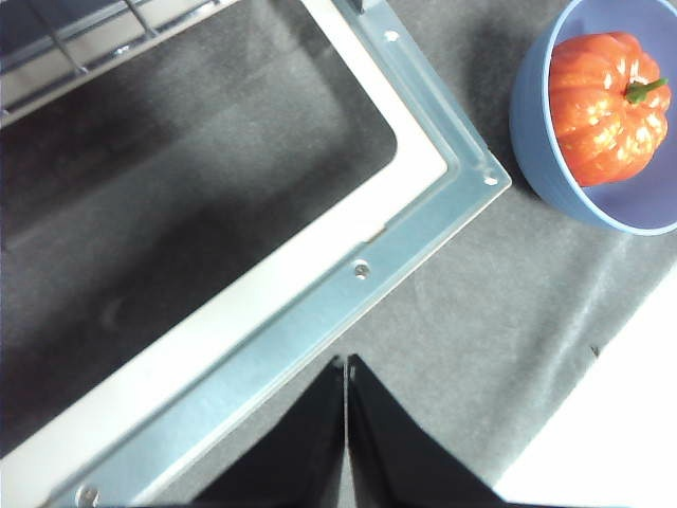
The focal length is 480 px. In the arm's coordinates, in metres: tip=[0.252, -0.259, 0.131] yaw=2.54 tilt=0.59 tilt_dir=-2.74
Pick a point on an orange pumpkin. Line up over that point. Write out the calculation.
Orange pumpkin: pixel (609, 95)
Where the gripper would land: (293, 341)
Gap right in the picture ≈ 0.160 m
Gap up in the picture ≈ 0.121 m
Picture right, in the arm's axes = (cos(yaw), sin(yaw)) = (cos(2.54), sin(2.54)) = (-0.824, 0.566)
Picture up, in the arm's axes = (-sin(yaw), cos(yaw)) = (-0.566, -0.824)
Move = gap right × picture right + gap up × picture up = 0.160 × (-0.824, 0.566) + 0.121 × (-0.566, -0.824) = (-0.200, -0.009) m
Target = tip + move = (0.252, -0.259) + (-0.200, -0.009) = (0.052, -0.268) m
Distance to move = √((-0.200)² + (-0.009)²) = 0.200 m
Lined up before the move (within 0.02 m)? 0.200 ≥ 0.02, so no
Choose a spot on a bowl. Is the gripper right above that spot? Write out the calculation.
Bowl: pixel (638, 205)
Where the gripper would land: (293, 341)
Gap right in the picture ≈ 0.213 m
Gap up in the picture ≈ 0.075 m
Picture right, in the arm's axes = (cos(yaw), sin(yaw)) = (cos(2.54), sin(2.54)) = (-0.824, 0.566)
Picture up, in the arm's axes = (-sin(yaw), cos(yaw)) = (-0.566, -0.824)
Move = gap right × picture right + gap up × picture up = 0.213 × (-0.824, 0.566) + 0.075 × (-0.566, -0.824) = (-0.218, 0.059) m
Target = tip + move = (0.252, -0.259) + (-0.218, 0.059) = (0.034, -0.200) m
Distance to move = √((-0.218)² + 0.059²) = 0.226 m
Lined up (within 0.02 m)? 0.226 ≥ 0.02, so no
